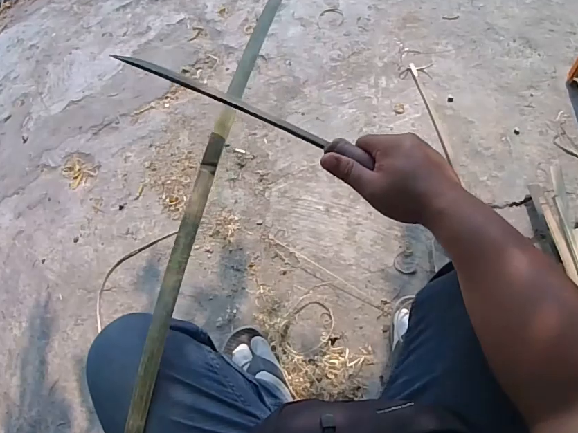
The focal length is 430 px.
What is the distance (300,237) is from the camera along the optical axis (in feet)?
2.90

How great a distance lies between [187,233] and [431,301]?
0.27 metres

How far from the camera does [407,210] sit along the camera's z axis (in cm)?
38.0

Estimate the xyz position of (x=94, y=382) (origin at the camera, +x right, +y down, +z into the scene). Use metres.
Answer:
(-0.223, 0.181, 0.419)

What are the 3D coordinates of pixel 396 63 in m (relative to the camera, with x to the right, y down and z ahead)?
(0.276, -0.408, 1.046)

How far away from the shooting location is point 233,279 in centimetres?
86.8

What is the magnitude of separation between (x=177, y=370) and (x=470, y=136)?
2.665 ft

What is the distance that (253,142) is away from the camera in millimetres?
1005

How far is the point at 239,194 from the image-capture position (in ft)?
3.11

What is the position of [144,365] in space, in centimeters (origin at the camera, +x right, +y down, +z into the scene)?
(-14.9, 14.8, 39.7)

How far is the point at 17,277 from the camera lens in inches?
36.84

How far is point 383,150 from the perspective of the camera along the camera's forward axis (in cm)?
39.7

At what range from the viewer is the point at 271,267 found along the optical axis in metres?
0.88

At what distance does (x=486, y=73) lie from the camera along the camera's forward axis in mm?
995

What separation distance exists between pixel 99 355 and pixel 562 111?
1.11 meters
